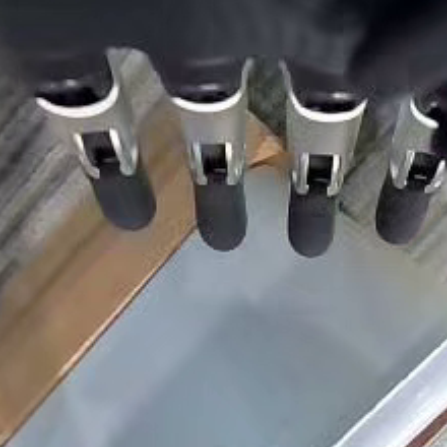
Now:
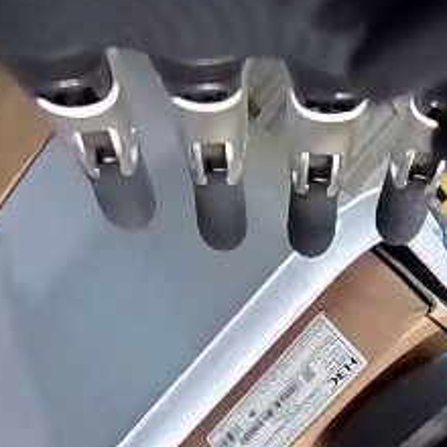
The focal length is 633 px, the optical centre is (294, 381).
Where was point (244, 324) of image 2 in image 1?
[367, 431]
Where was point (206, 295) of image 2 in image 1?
[324, 400]
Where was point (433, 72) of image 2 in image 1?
on the gripper
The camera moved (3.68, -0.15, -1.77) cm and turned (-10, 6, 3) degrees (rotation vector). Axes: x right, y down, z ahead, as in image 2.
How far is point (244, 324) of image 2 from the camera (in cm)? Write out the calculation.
Same point in image 1: (367, 431)
Lens distortion: small
With the camera's turn undone = (367, 431) rotated by (10, -6, -3) degrees = (300, 318)
Parallax in x = 300 - 244 = 56 px
Pixels from centre = 300 - 294 = 6 px
Depth = (focal length × move right - pixels from centre × move ahead) / parallax = (633 × 3.68 - 6 × (-1.77)) / 56 = (2329.44 - (-10.62)) / 56 = 2340.06 / 56 = 41.8 cm
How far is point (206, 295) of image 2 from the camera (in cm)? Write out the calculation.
Same point in image 1: (324, 400)
Lens distortion: small
With the camera's turn undone = (324, 400) rotated by (10, -6, -3) degrees = (256, 289)
Parallax in x = 256 - 206 = 50 px
Pixels from centre = 256 - 294 = -38 px
Depth = (focal length × move right - pixels from centre × move ahead) / parallax = (633 × 3.68 - (-38) × (-1.77)) / 50 = (2329.44 - 67.26) / 50 = 2262.18 / 50 = 45.2 cm
